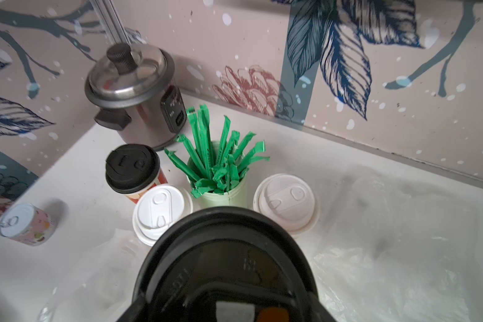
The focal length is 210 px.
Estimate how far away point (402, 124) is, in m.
0.482
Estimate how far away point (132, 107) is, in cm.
44.4
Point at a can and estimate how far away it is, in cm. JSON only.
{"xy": [26, 225], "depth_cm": 43.8}
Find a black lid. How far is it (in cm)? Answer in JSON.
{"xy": [133, 162], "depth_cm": 33.6}
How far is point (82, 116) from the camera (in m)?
0.693
